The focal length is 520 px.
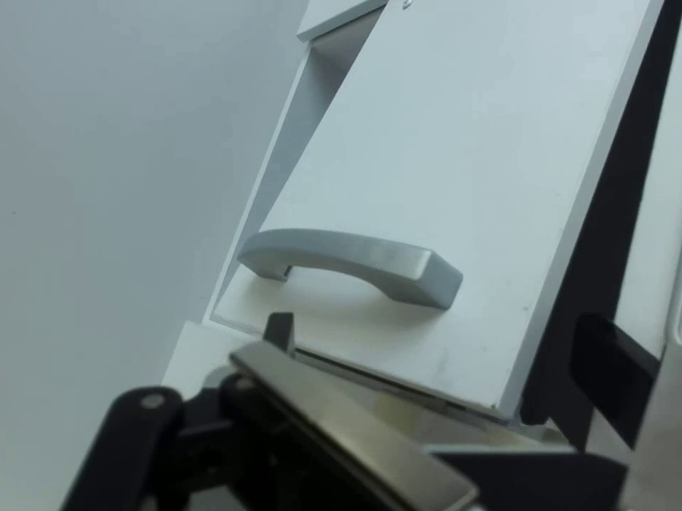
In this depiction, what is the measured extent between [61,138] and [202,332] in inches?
7.13

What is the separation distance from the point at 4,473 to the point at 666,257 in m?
0.43

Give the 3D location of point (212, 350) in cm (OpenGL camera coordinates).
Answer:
(-8.6, -6.3, -34.7)

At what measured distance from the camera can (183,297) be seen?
1.473 ft

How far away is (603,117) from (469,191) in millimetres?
52

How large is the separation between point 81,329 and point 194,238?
115mm

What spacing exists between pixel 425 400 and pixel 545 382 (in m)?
0.05

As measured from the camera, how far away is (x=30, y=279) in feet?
1.25

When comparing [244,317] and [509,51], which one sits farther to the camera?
[244,317]

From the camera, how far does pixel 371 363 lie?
0.642 ft

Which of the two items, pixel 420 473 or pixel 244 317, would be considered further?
pixel 244 317

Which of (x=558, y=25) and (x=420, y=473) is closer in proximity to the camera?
(x=420, y=473)

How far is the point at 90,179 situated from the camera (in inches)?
15.79

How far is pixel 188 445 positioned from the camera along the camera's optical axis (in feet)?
0.33

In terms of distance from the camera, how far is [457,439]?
0.609 ft

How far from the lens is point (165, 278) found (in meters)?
0.44

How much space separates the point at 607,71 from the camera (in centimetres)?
18.7

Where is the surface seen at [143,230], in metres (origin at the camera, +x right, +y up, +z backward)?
(-0.162, 0.021, -0.426)

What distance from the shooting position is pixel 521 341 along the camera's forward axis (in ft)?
0.53

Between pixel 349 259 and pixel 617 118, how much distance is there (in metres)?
0.10

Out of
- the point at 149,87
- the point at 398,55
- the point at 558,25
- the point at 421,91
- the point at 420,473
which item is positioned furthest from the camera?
the point at 149,87

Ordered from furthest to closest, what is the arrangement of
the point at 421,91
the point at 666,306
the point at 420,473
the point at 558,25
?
the point at 421,91, the point at 558,25, the point at 666,306, the point at 420,473

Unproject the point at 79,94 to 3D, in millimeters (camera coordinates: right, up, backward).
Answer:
(-198, 122, -394)
